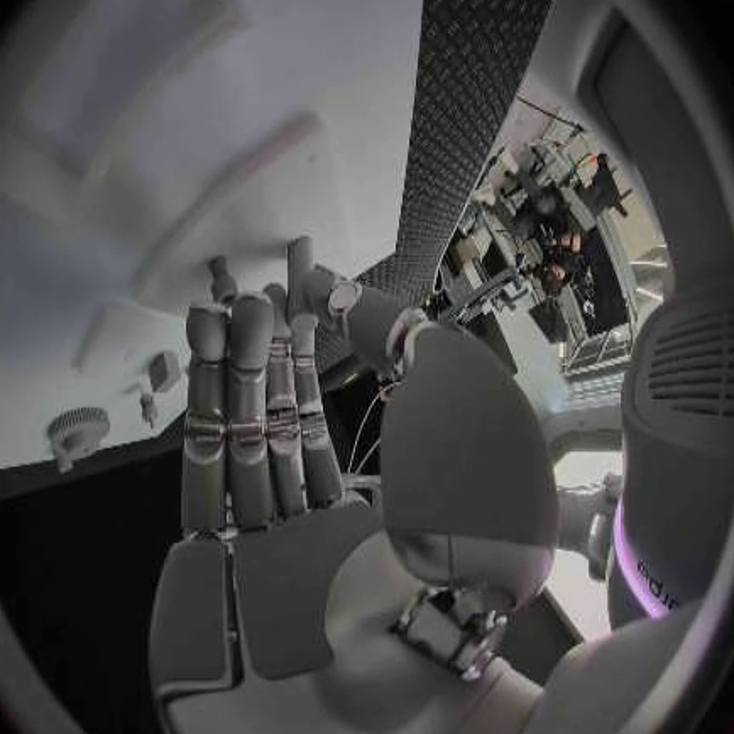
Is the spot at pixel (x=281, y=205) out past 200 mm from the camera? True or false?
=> false
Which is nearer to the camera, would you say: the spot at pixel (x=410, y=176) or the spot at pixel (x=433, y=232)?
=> the spot at pixel (x=410, y=176)
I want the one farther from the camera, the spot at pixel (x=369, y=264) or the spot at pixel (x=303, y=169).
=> the spot at pixel (x=369, y=264)
